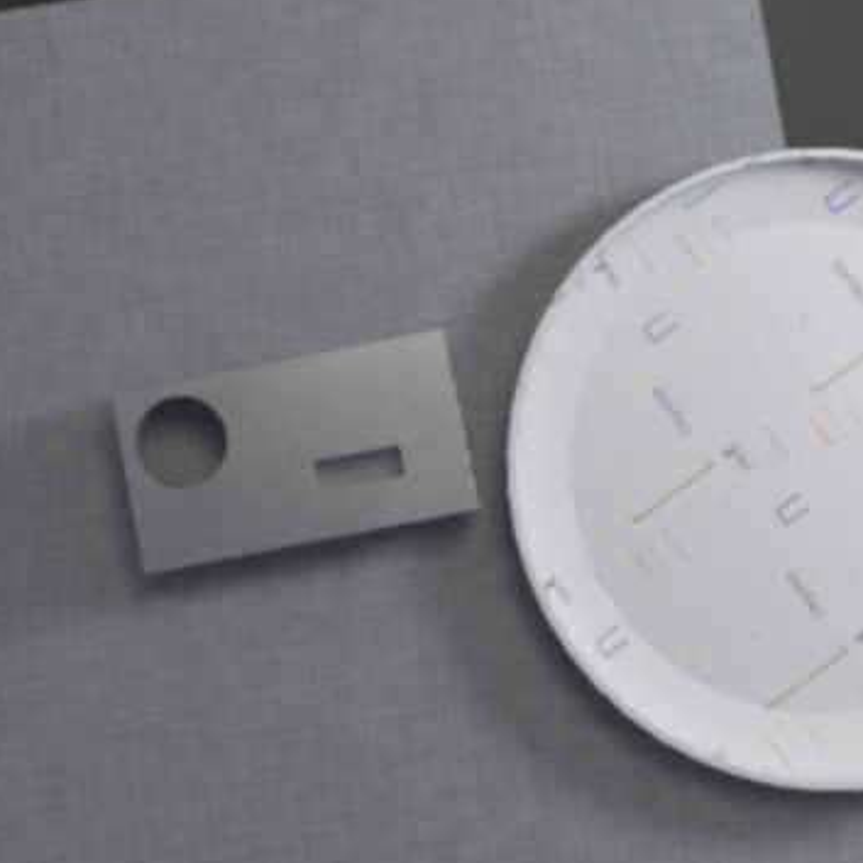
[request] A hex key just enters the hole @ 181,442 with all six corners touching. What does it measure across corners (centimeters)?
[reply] 3.5
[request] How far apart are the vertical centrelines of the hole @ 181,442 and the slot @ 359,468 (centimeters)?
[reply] 6.8
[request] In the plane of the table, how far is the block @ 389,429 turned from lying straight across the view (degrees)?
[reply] 11
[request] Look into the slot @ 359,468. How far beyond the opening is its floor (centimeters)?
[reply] 1.4
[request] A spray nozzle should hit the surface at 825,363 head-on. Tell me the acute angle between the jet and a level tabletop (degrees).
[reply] 90
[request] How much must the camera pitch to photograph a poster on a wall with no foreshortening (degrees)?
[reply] 87
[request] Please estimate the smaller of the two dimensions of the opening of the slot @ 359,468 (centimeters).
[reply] 1.2
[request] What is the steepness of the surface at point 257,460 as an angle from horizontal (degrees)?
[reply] 0
